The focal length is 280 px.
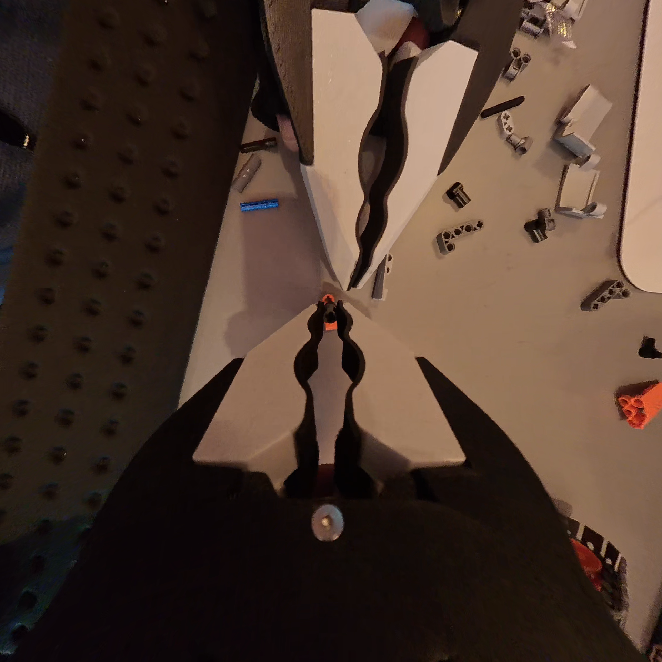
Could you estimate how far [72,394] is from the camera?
6.17 inches

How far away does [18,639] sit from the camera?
0.160 m

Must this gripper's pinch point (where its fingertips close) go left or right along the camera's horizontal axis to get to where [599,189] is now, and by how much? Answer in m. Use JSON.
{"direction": "right", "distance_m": 0.197}

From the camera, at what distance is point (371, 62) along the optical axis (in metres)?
0.094

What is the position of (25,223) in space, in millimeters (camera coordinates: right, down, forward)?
(-165, -58, 150)

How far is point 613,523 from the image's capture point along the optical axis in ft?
0.725

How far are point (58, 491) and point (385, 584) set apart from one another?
0.208 metres

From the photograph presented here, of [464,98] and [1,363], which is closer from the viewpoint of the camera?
[464,98]

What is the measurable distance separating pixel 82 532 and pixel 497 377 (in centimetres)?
28.2

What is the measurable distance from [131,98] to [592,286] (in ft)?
1.062

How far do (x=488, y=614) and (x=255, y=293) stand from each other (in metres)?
0.175

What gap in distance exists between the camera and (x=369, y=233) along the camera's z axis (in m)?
0.138

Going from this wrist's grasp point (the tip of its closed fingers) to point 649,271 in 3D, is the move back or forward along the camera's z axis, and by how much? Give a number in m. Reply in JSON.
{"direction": "forward", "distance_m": 0.056}

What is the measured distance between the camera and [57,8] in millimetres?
163

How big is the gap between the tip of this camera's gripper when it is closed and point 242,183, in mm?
98

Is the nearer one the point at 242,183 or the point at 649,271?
the point at 242,183

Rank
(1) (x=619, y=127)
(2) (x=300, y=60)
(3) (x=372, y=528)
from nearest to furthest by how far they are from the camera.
(3) (x=372, y=528) < (2) (x=300, y=60) < (1) (x=619, y=127)

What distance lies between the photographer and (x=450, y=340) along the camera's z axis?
0.200m

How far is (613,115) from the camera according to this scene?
202 millimetres

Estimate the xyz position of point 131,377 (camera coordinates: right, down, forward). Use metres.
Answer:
(-0.115, 0.027, 0.160)

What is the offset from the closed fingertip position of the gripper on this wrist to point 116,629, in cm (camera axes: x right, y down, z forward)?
(-3.0, 5.6, -11.4)

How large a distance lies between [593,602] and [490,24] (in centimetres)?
16.1

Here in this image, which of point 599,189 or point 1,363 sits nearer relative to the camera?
point 1,363

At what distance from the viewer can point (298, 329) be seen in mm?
109

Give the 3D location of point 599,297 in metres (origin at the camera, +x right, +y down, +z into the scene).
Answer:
(0.193, -0.024, 0.200)

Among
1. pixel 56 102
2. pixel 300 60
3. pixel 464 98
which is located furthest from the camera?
pixel 56 102

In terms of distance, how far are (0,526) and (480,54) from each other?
0.325m
